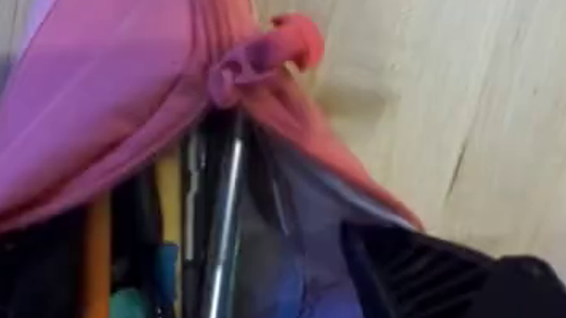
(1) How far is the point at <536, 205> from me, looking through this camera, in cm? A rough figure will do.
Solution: 34cm.
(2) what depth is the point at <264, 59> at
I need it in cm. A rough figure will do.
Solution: 19cm.
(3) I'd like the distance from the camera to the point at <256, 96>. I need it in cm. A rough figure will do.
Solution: 18cm.
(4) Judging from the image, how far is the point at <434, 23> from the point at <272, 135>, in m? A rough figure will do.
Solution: 0.14m.
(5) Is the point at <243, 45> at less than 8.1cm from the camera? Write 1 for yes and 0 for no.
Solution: 0
